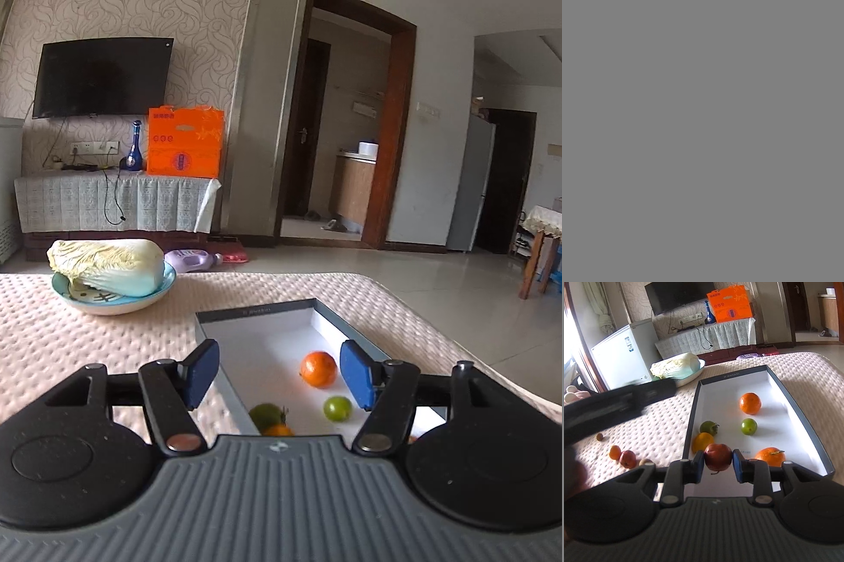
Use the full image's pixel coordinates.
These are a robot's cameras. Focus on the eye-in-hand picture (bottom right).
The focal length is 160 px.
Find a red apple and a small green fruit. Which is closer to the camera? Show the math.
Red apple: at (718, 459), depth ≈ 12.0 cm
Small green fruit: at (749, 426), depth ≈ 24.3 cm
Depths: 12.0 < 24.3
Closer: red apple
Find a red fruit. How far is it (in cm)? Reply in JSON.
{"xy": [627, 458], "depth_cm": 25.5}
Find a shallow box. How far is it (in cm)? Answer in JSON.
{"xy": [790, 395], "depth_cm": 24.5}
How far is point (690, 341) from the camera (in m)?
1.73
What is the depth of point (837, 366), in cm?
131.4
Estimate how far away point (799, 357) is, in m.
0.46
